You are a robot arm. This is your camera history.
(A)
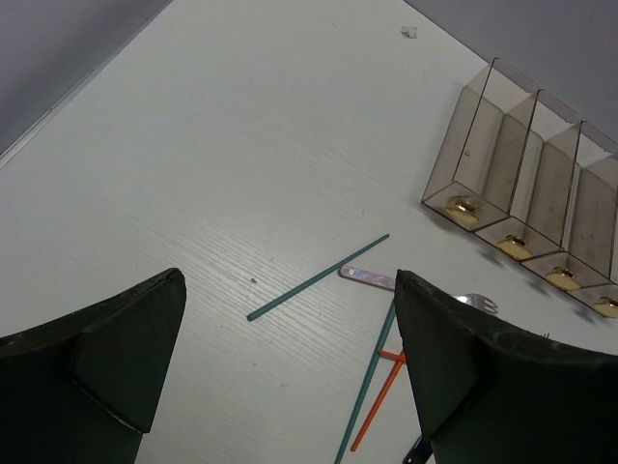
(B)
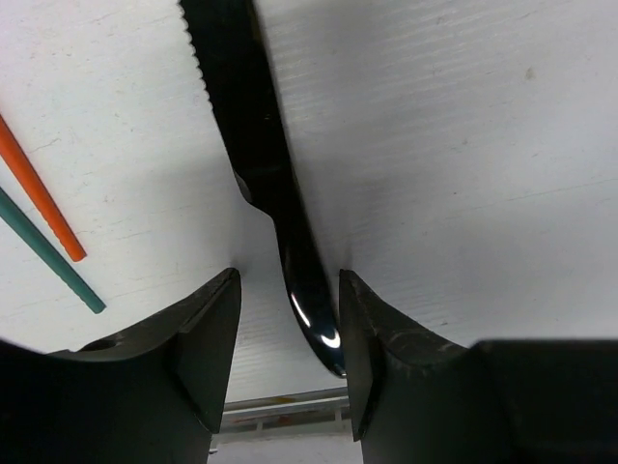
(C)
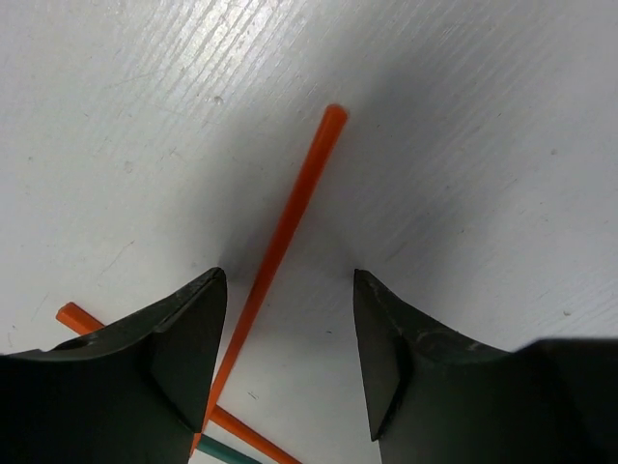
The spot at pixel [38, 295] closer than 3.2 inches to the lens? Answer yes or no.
No
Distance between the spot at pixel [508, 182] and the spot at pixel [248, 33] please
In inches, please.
3.8 inches
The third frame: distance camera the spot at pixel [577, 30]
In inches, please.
4.2 inches
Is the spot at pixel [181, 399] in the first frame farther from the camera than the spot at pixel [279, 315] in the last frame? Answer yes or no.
Yes
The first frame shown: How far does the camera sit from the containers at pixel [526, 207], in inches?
20.7 inches
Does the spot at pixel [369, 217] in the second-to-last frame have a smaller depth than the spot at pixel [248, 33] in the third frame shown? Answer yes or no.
No
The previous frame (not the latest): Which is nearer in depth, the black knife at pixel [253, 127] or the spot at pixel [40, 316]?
The black knife at pixel [253, 127]
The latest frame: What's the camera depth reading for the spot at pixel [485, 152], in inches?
4.9 inches
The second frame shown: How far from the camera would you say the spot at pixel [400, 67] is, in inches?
4.1 inches
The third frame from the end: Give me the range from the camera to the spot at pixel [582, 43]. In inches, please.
20.3 inches
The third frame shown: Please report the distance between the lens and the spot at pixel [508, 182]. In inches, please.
5.1 inches
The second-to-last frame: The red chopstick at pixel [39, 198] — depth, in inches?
5.1 inches
